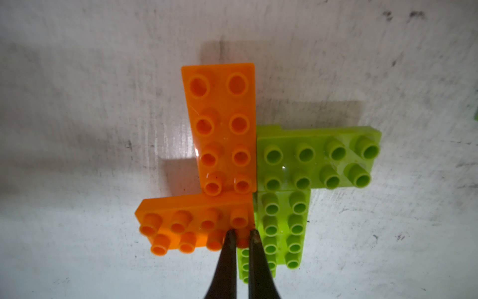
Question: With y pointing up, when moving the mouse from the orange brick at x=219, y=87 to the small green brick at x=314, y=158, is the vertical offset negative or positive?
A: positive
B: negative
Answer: B

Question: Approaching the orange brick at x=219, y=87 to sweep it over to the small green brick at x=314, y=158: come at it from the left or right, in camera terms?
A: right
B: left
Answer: B

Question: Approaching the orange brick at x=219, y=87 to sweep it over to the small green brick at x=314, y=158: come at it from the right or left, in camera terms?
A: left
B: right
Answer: A

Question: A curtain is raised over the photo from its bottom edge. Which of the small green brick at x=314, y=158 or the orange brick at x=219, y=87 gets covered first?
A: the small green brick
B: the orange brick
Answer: A

